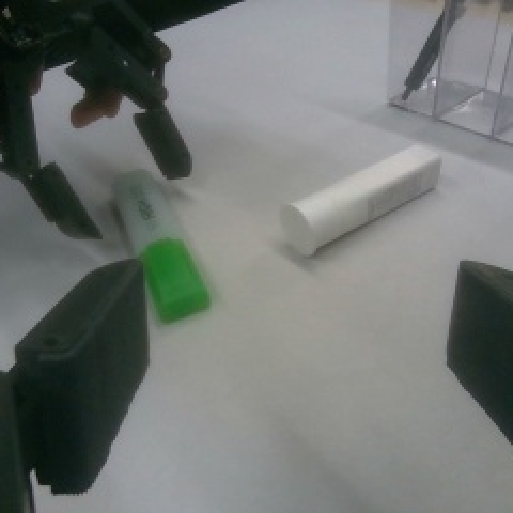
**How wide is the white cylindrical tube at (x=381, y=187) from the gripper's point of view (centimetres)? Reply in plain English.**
It measures about 2.3 cm.

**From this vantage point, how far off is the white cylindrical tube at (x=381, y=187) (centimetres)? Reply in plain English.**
22.7 cm from the camera.

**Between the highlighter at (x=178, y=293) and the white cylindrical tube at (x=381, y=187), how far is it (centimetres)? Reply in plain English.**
Somewhere around 11.0 cm.

